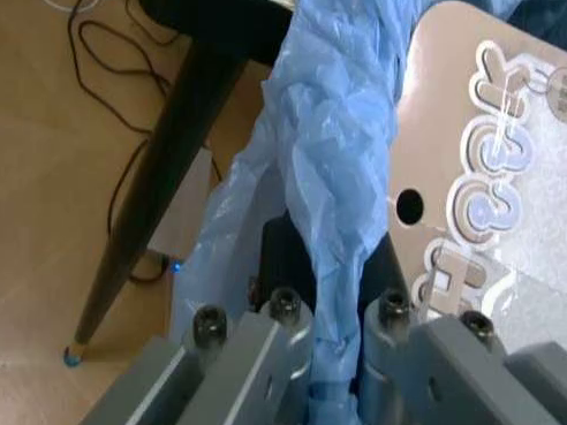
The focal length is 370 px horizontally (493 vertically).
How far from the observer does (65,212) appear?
805 mm

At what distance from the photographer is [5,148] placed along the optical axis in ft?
2.58

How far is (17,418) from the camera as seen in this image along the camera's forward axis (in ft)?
2.15

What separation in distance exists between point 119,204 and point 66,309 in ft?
0.68

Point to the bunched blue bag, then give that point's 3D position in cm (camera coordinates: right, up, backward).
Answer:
[342, 164], at (1.3, 0.8, -8.1)

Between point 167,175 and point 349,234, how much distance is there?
33.4cm

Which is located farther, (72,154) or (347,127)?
(72,154)

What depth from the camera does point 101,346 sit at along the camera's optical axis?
76.1 cm

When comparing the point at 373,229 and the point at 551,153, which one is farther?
the point at 551,153

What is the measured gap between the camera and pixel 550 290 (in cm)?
11.9

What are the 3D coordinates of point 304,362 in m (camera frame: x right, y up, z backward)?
(0.005, -0.026, -0.085)

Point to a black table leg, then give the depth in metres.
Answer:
(158, 179), 0.389 metres

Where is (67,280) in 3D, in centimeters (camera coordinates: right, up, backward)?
(-44.4, -10.5, -76.6)

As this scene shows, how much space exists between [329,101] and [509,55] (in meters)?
0.07

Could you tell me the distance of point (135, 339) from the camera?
2.610 feet

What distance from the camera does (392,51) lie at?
10.1cm

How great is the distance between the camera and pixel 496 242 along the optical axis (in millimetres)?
118

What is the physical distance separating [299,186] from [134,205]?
1.251ft

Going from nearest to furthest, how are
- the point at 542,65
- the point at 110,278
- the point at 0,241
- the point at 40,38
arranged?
1. the point at 542,65
2. the point at 110,278
3. the point at 0,241
4. the point at 40,38
